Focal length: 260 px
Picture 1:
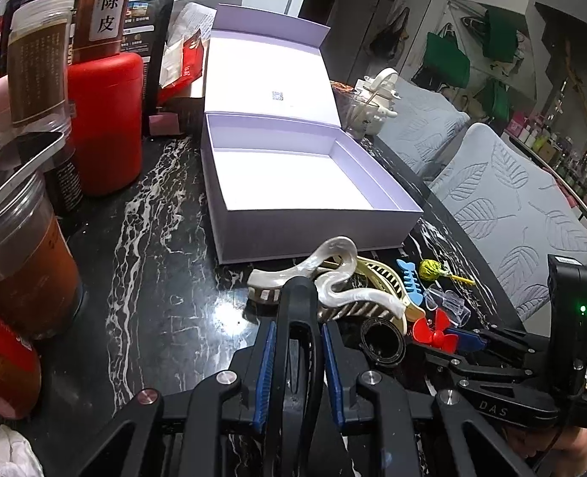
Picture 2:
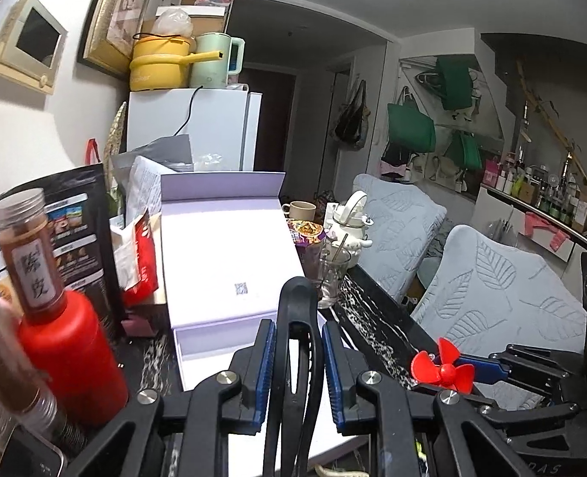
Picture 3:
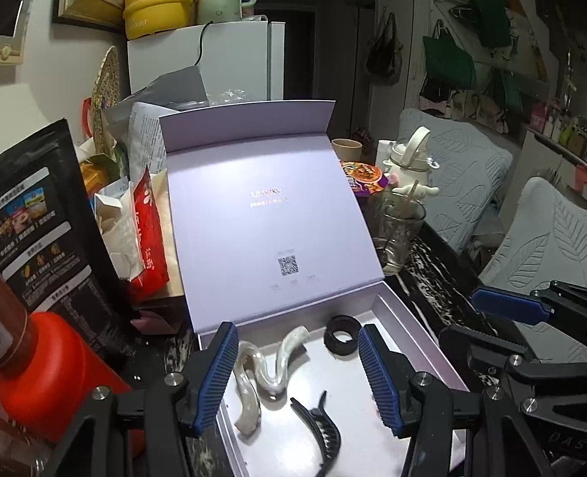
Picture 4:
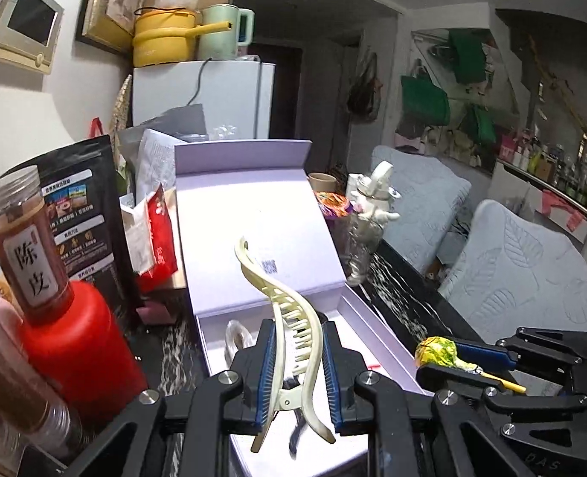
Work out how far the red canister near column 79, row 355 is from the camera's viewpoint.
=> 140 millimeters
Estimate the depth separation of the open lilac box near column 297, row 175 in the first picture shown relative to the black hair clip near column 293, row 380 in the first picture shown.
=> 258 millimeters
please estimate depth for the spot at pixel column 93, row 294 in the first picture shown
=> 161 millimeters
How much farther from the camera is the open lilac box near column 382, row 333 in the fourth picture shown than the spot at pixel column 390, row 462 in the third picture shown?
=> 142 millimeters
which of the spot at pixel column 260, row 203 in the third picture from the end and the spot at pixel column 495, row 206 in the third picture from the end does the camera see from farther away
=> the spot at pixel column 495, row 206 in the third picture from the end
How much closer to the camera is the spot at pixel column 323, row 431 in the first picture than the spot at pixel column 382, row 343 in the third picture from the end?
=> 280 millimeters
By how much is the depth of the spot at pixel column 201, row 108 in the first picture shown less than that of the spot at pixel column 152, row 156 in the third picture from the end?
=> 137 millimeters
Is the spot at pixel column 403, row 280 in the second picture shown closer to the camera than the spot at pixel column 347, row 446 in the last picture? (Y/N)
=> N
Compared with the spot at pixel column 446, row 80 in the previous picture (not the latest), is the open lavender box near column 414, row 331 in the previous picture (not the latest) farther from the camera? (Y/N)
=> N
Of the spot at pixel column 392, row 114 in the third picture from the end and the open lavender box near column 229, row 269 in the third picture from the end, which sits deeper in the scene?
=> the spot at pixel column 392, row 114 in the third picture from the end
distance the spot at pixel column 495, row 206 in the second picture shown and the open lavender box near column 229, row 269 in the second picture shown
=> 1681 millimeters
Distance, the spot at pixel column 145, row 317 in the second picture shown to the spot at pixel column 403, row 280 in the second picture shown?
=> 695 millimeters
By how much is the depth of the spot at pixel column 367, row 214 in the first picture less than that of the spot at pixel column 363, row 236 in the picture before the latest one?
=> 67 millimeters
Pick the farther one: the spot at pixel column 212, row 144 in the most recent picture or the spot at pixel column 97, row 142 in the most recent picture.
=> the spot at pixel column 212, row 144 in the most recent picture
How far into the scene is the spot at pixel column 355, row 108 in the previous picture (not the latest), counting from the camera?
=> 2646 millimeters
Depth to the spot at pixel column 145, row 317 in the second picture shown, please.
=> 340 millimeters
